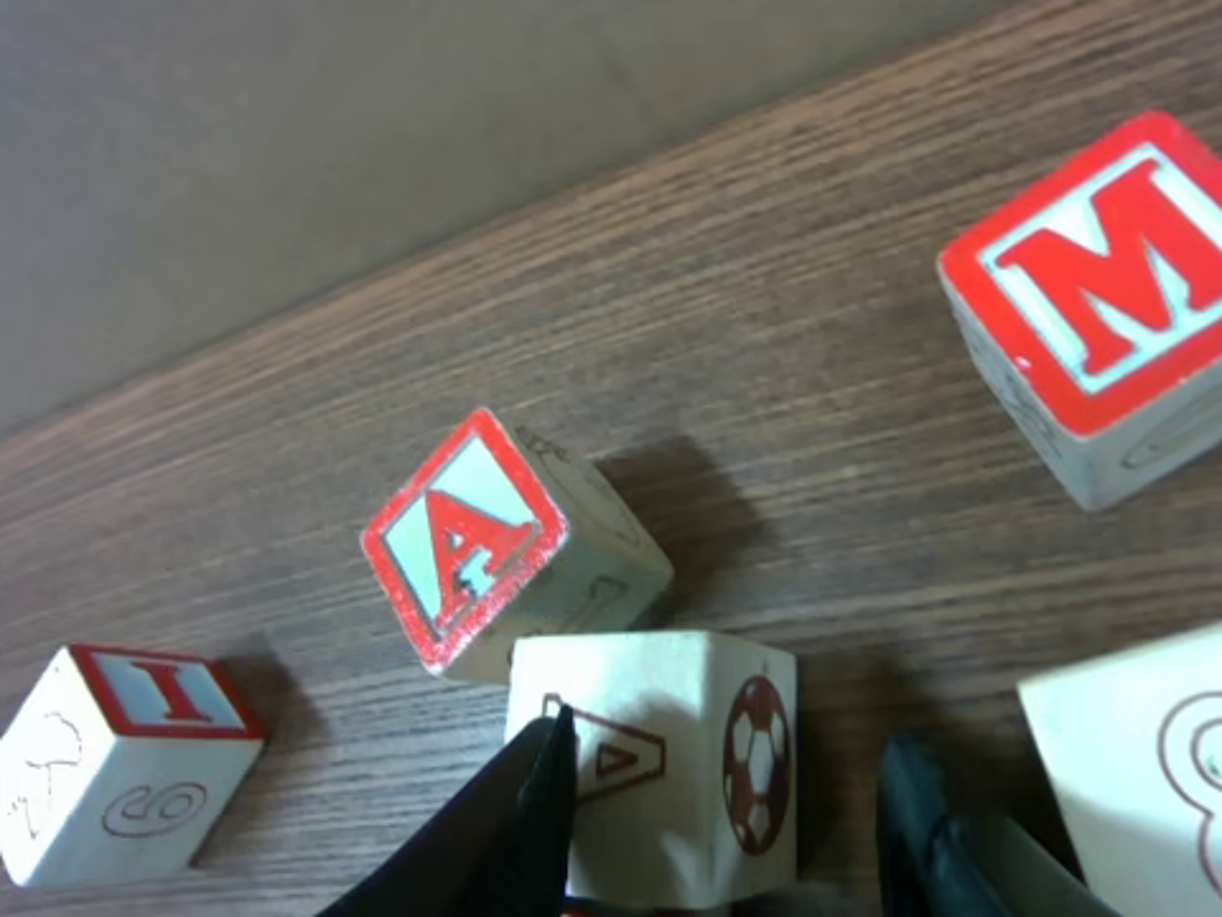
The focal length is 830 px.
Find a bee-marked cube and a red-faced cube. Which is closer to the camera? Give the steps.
Bee-marked cube: pixel (133, 739), depth ~ 14.3 cm
Red-faced cube: pixel (1139, 289), depth ~ 8.8 cm
Comparison: 8.8 < 14.3
Closer: red-faced cube
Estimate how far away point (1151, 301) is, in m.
0.087
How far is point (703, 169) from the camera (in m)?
0.163
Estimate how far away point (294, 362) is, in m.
0.201
